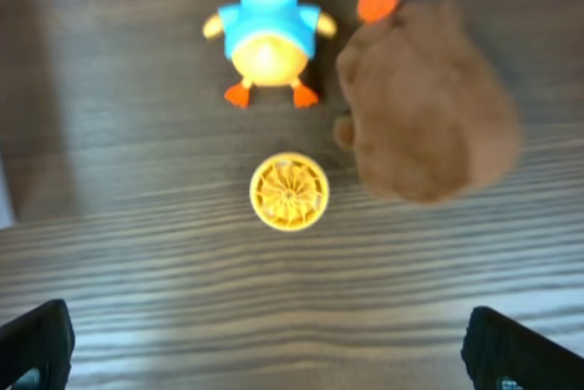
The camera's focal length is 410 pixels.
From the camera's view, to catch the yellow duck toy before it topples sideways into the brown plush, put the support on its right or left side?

right

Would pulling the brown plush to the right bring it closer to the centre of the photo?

no

